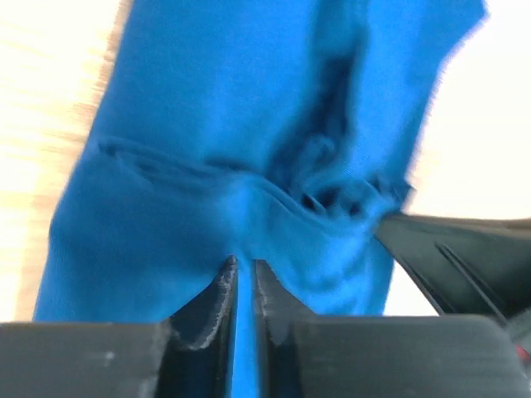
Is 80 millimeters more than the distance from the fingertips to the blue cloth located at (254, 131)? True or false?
True.

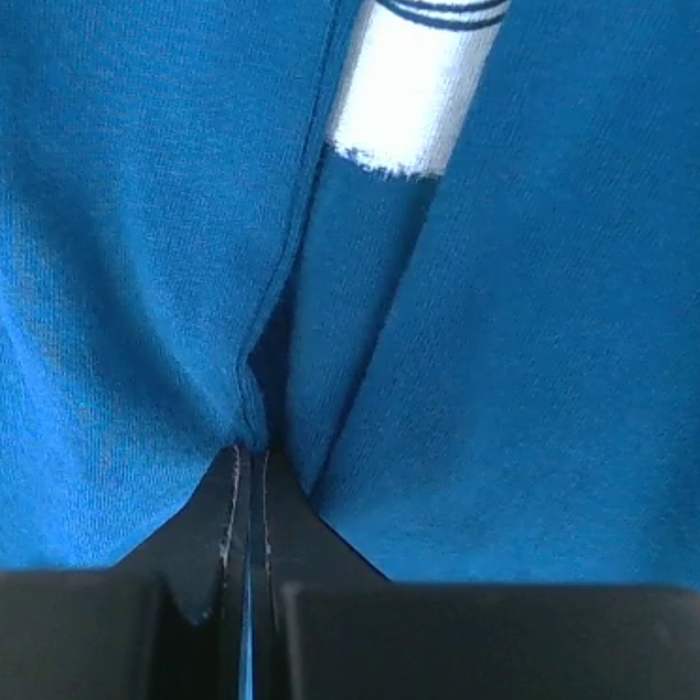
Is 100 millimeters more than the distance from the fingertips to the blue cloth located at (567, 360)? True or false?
True.

